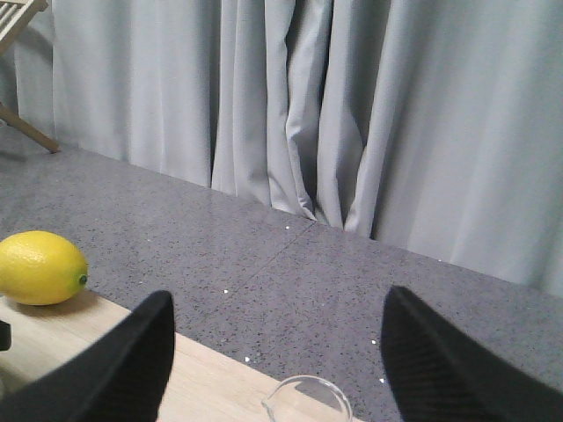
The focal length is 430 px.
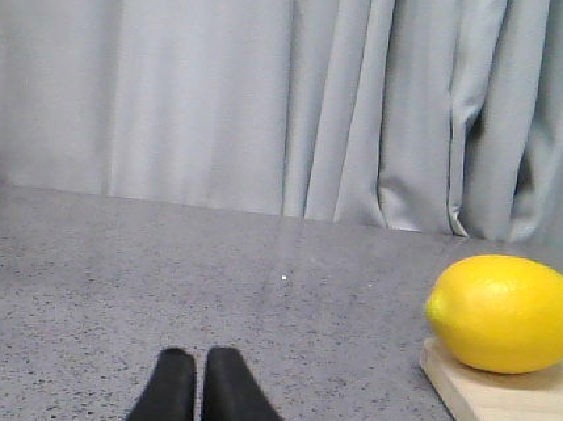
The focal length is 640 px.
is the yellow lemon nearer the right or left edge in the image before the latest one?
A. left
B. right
A. left
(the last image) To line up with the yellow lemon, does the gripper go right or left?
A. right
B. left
A. right
